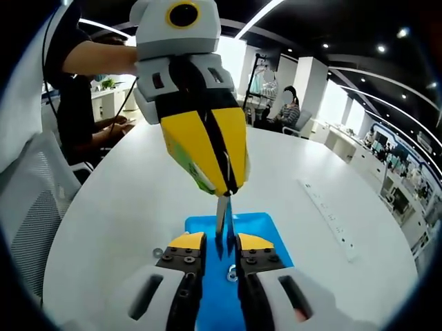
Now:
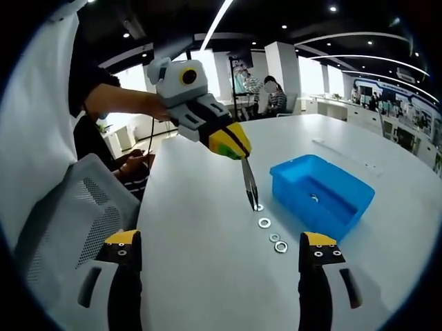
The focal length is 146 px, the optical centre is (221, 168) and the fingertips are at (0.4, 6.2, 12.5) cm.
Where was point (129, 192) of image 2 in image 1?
[73, 174]
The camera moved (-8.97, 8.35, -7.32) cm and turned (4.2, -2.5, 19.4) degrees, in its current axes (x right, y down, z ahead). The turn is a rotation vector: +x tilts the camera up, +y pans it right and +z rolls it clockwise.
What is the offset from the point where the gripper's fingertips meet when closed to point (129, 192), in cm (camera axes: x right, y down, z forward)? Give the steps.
In image 1: (73, 174)
Lens distortion: too large to triangulate
Estimated depth ~ 27.3 cm
Right of the camera ~ -20.3 cm
Down from the camera ~ 5.4 cm
Offset = (right, down, depth) - fingertips = (-20.3, 5.4, 27.3) - (0.4, 6.2, 12.5) = (-20.7, -0.8, 14.8) cm
If I closed now, would that point be between the fingertips? no
